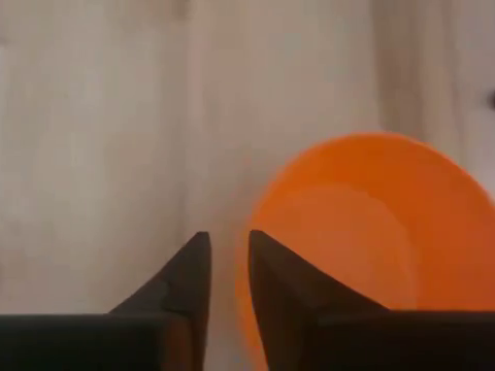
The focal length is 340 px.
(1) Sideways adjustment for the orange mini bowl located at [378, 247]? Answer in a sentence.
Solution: Measured left/right from the fingertips, the orange mini bowl located at [378, 247] sits 7.8 cm right.
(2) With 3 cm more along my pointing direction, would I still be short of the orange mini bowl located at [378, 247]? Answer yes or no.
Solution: yes
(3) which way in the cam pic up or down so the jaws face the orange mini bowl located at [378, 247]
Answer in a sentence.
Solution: In the wrist camera frame, the gripper points at the orange mini bowl located at [378, 247] by going down.
